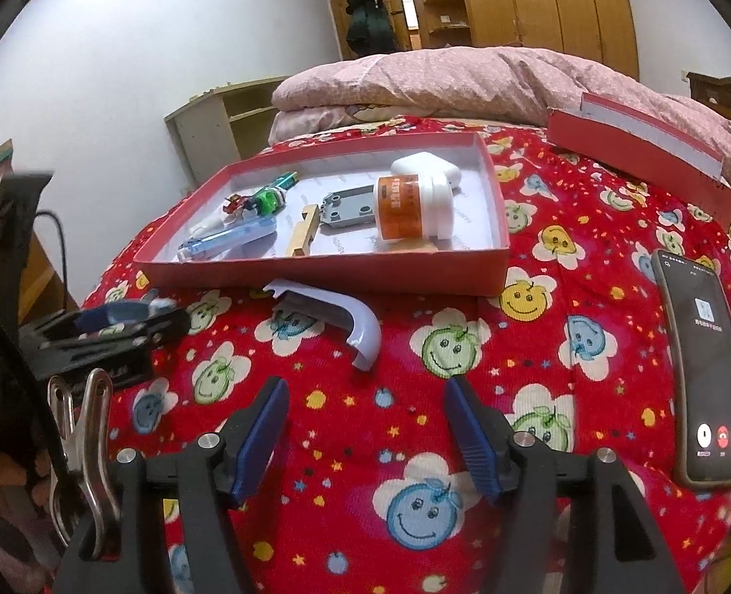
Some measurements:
Tell me if the spot at pixel [252, 463] is farther away than the spot at pixel [387, 362]. (Y/N)
N.

Work out how far the spot at pixel [364, 63] is from the camera's viewpoint.
27.4 inches.

quick check: the spot at pixel [561, 196] or the spot at pixel [244, 268] closer to cam?
The spot at pixel [244, 268].

What distance is the spot at pixel [372, 360] from the camera at?
5.1 inches.

What distance separates the spot at pixel [409, 227] from the camera?
6.5 inches.

